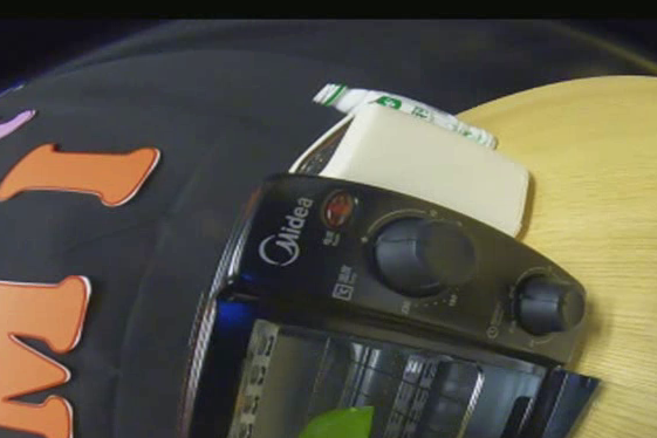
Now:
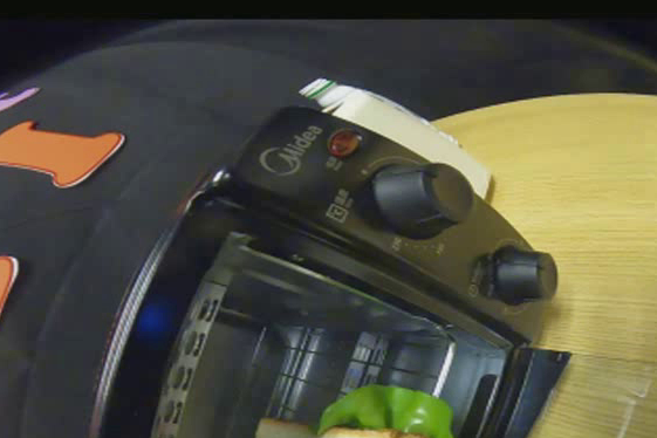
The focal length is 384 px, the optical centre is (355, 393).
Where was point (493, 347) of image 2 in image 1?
[526, 372]
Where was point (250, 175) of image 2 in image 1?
[255, 270]
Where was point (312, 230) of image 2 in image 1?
[325, 307]
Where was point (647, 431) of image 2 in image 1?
out of view
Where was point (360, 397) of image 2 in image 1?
moved
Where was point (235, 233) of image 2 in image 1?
[265, 310]
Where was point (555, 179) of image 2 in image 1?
[596, 177]
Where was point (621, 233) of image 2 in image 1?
out of view
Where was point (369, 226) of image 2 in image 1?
[381, 290]
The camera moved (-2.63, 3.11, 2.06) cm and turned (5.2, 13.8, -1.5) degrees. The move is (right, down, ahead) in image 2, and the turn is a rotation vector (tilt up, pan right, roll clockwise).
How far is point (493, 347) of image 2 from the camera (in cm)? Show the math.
Same point in image 1: (526, 372)
Lens distortion: too large to triangulate
Depth ≈ 18.1 cm
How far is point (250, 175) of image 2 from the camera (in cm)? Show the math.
Same point in image 1: (255, 270)
Lens distortion: too large to triangulate
Depth ≈ 8.7 cm
